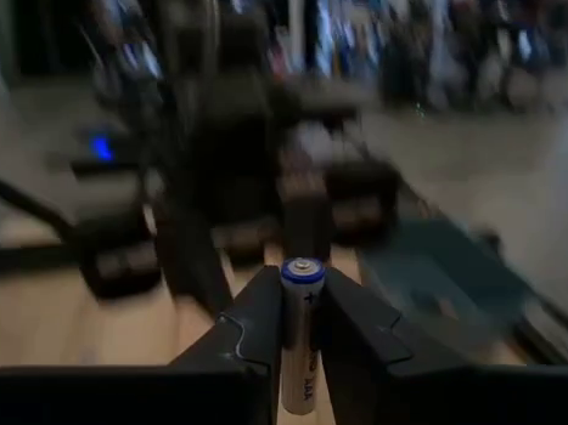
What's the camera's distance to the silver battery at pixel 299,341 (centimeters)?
9.3
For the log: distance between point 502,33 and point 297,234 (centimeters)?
514.9
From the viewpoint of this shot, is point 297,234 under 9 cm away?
No.
